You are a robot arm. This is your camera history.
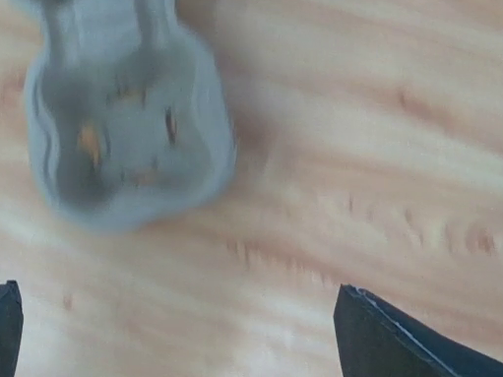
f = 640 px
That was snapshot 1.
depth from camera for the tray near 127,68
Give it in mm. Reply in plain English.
The depth is 345 mm.
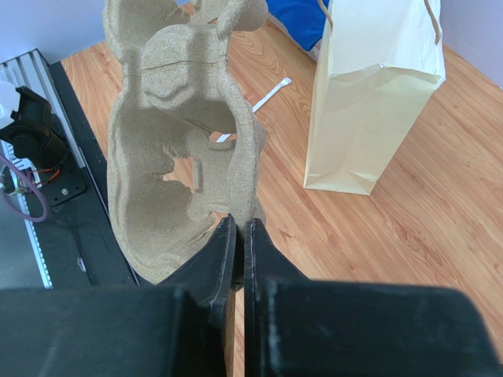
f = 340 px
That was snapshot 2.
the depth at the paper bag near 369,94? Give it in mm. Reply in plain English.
The camera is 363 mm from the paper bag near 369,94.
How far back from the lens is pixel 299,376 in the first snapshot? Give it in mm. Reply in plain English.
Maybe 363 mm.
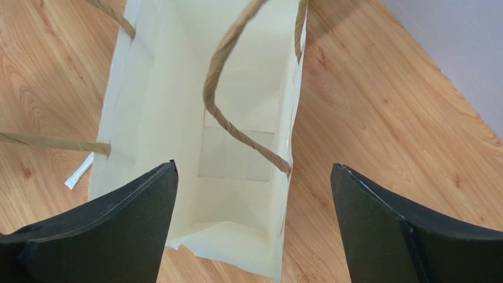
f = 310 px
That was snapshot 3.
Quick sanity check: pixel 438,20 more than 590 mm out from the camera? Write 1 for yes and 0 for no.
0
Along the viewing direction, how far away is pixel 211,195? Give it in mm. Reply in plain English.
Looks like 438 mm.
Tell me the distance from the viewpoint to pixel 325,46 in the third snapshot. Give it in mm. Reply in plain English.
Approximately 471 mm.
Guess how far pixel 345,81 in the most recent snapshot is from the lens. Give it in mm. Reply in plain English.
Maybe 461 mm.
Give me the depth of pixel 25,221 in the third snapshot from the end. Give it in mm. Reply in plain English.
The depth is 358 mm.
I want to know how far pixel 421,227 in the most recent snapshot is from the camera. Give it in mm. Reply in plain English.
Estimated at 72 mm.
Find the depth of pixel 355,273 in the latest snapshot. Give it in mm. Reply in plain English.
Around 115 mm.
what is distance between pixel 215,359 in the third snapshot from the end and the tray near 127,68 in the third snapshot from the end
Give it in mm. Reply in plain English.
Close to 171 mm.
